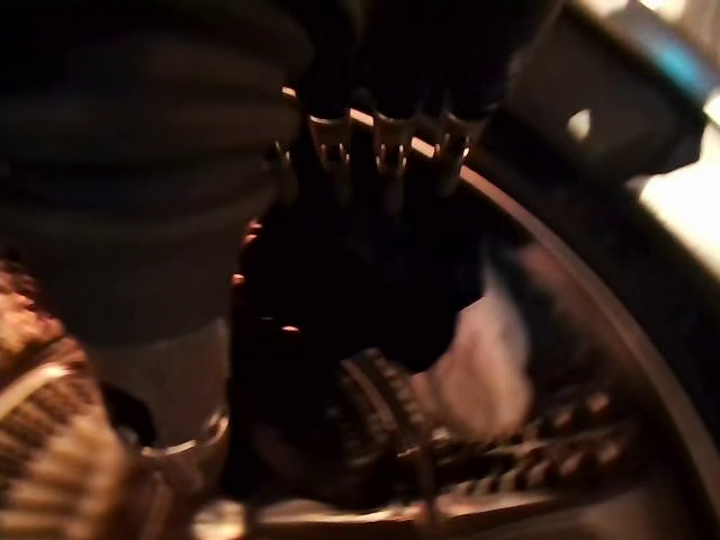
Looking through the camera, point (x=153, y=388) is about 2.8 in away.
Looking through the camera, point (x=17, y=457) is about 4.7 in away.
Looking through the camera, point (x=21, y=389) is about 4.9 in away.
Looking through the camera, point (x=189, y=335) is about 2.7 in away.
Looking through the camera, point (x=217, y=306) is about 2.7 in away.
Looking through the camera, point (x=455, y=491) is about 4.9 in away.
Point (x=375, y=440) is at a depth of 5.4 in.
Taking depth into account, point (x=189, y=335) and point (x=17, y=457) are 4.2 in apart.
